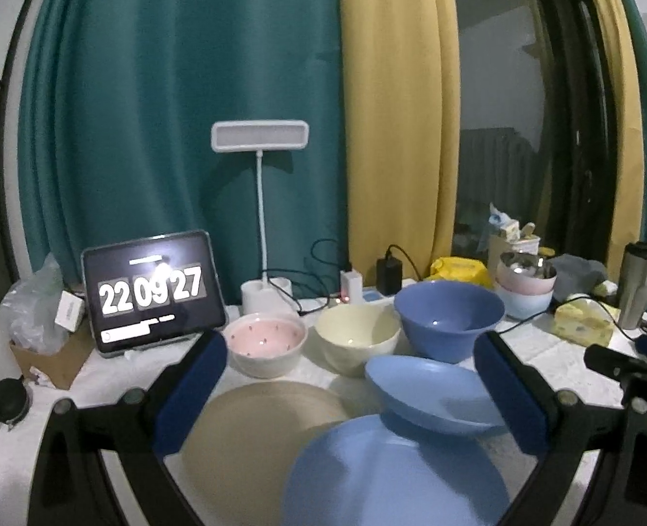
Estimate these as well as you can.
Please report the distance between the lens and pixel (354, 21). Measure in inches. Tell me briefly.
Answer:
The distance between the lens and pixel (354, 21) is 16.0 inches.
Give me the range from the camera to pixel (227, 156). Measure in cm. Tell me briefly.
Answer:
The range from the camera to pixel (227, 156) is 47.1 centimetres.
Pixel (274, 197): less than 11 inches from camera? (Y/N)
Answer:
N.
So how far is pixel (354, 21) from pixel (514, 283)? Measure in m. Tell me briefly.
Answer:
The 3D distance between pixel (354, 21) and pixel (514, 283) comes to 0.547 metres.
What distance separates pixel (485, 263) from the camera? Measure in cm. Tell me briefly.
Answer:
Looking through the camera, pixel (485, 263) is about 63.7 centimetres away.
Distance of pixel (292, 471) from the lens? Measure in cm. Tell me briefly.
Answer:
The depth of pixel (292, 471) is 18.6 centimetres.
